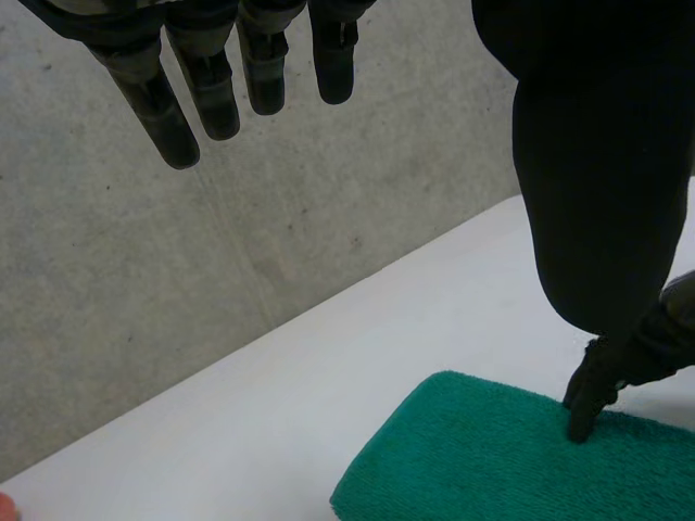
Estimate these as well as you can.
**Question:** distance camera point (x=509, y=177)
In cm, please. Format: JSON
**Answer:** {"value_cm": 101.4}

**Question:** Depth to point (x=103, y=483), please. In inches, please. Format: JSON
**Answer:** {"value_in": 19.0}

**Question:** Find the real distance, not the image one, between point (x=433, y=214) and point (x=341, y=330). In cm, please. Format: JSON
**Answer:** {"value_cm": 39.1}

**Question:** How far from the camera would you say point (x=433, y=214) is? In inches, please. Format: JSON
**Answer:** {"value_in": 35.9}

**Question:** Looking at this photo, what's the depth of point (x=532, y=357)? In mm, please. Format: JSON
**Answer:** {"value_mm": 412}

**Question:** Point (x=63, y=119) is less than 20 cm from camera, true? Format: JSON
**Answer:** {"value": false}

